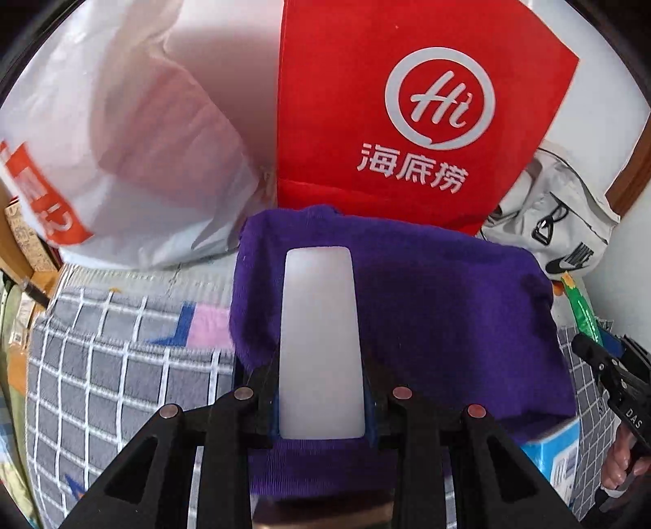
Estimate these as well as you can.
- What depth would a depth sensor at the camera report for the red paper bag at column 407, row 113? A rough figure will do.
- Depth: 139 mm.
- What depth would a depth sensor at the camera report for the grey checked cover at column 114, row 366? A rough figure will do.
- Depth: 148 mm.
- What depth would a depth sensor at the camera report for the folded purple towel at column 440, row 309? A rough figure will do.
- Depth: 219 mm.
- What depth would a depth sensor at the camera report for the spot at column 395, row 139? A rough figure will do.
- Depth: 159 mm.
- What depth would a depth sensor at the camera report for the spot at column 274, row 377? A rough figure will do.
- Depth: 88 mm.
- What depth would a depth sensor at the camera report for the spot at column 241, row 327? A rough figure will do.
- Depth: 152 mm.
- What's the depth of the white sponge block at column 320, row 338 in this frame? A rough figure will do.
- Around 92 mm.
